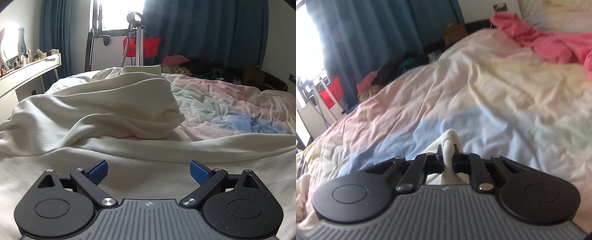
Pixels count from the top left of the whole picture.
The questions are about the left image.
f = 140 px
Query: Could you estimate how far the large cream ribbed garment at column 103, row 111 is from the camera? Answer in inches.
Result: 10.5 inches.
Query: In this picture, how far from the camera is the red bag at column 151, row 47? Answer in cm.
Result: 119.4 centimeters.
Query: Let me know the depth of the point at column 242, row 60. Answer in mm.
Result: 1415 millimeters.
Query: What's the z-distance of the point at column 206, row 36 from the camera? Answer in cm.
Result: 133.3 centimeters.
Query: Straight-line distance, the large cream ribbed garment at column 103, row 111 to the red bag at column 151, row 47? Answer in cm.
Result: 120.4 centimeters.
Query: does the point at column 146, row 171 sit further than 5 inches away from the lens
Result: Yes.
